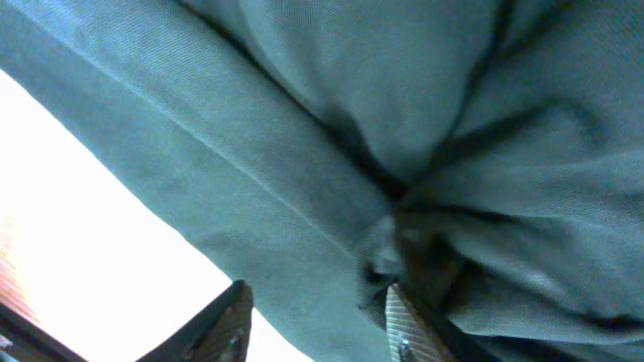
what is distance between the point at (441, 337) and the point at (154, 276)
Give it in meters. Tell me briefly.
As the crow flies, the point at (441, 337) to the point at (154, 276) is 0.219 m.
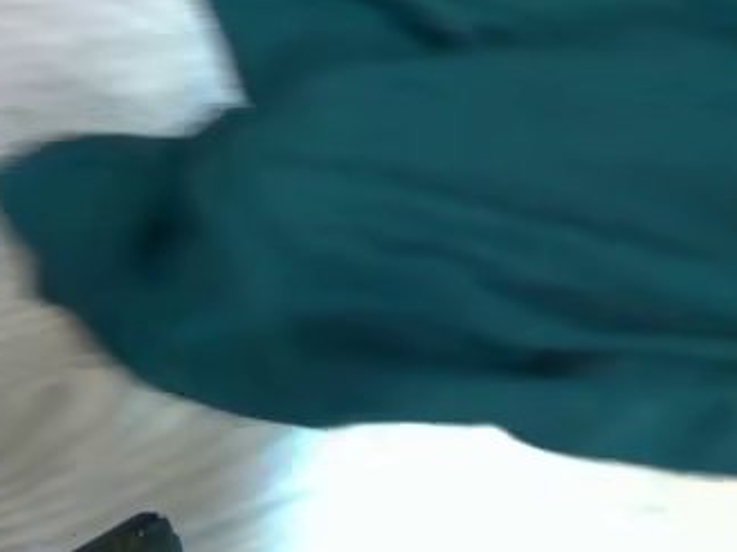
what is distance between the point at (275, 357) and the point at (32, 102)
Give it in meters. Tell me briefly.
As the crow flies, the point at (275, 357) to the point at (32, 102) is 0.137 m.
